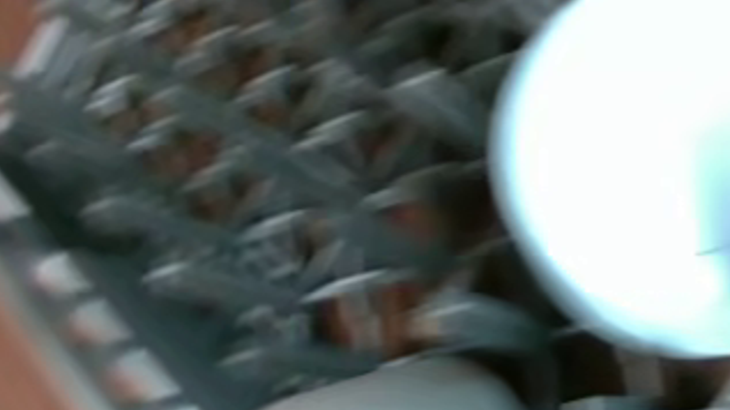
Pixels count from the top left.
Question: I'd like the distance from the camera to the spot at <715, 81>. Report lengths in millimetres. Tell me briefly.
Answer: 179 millimetres, roughly.

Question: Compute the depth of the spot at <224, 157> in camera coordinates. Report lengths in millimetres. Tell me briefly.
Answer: The depth is 396 millimetres.

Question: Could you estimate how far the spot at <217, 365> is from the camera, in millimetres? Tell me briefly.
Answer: Roughly 348 millimetres from the viewpoint.

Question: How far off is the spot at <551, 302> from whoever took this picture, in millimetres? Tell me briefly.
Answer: About 284 millimetres from the camera.

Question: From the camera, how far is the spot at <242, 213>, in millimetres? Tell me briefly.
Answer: The camera is 380 millimetres from the spot at <242, 213>.

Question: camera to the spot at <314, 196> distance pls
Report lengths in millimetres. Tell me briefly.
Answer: The camera is 353 millimetres from the spot at <314, 196>.

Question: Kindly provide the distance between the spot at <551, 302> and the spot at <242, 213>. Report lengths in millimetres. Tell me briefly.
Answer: Around 167 millimetres, point to point.

